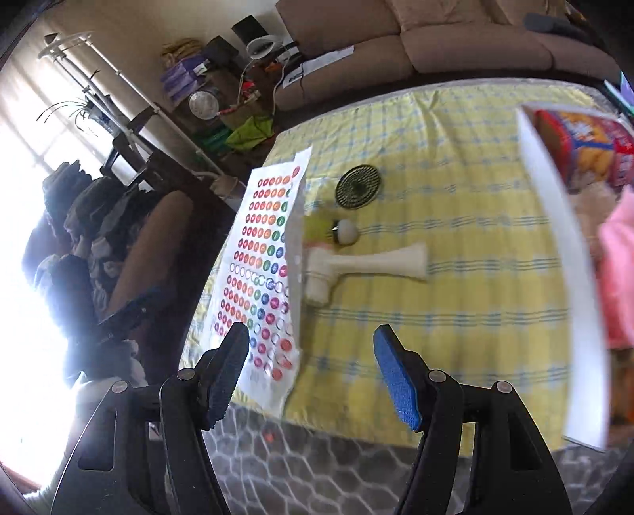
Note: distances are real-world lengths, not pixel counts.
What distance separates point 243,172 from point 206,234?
64.3 cm

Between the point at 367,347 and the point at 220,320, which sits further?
the point at 220,320

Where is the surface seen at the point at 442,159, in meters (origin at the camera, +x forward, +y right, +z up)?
(0.247, 0.160, 0.127)

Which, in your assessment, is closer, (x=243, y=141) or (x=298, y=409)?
(x=298, y=409)

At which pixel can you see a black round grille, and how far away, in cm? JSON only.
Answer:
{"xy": [358, 185], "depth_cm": 28.8}

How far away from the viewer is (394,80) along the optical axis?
68.6 centimetres

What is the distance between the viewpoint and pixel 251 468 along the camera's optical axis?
0.178 metres

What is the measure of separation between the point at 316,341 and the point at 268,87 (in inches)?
44.64

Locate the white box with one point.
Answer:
[562,253]

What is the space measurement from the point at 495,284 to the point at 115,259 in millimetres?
982

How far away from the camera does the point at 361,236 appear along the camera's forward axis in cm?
25.6

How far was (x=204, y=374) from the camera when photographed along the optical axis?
0.248ft

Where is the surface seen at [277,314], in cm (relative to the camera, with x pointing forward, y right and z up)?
(21.8, -3.0, -4.6)

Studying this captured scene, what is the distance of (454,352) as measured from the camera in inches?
6.00

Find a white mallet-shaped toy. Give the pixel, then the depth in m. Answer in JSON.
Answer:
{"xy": [356, 265], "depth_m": 0.219}

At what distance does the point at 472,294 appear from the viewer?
0.166 metres

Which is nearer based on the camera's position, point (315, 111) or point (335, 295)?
point (335, 295)

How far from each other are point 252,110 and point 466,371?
4.440 ft

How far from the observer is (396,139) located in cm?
30.8

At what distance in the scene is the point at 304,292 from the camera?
21.9cm
